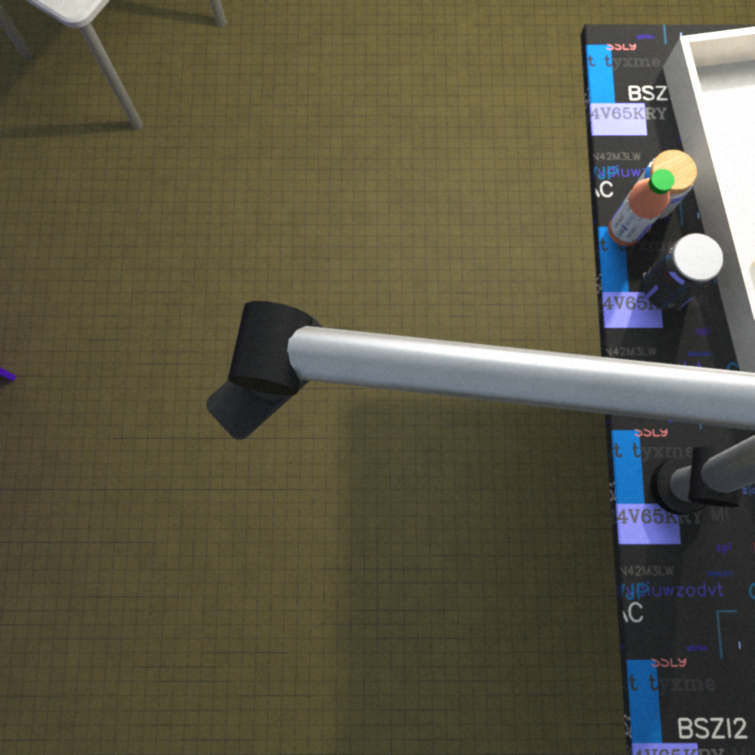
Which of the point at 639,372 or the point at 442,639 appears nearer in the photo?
the point at 639,372

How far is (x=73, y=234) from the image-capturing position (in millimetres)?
2134

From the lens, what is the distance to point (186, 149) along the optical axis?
7.186ft

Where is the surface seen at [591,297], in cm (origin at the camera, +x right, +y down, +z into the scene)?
(55.1, -20.5, 210.3)

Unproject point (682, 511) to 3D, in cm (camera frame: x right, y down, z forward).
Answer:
(40.7, 17.9, 108.9)

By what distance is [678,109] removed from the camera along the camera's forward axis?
4.080 ft

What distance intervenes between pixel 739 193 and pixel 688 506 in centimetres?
48.5

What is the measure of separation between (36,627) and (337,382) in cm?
157.4

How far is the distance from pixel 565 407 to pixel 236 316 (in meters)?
1.539

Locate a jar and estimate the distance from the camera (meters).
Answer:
[682, 272], 1.070 meters

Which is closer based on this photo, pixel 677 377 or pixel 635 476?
pixel 677 377

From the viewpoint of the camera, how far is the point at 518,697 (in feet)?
6.178

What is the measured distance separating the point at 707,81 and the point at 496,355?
0.874 m

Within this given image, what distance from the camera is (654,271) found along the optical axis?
1.141 meters

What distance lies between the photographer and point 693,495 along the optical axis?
990 mm

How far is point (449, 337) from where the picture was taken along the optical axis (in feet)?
6.814

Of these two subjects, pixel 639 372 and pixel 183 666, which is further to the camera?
pixel 183 666

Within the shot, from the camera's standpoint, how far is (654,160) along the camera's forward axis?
1140mm
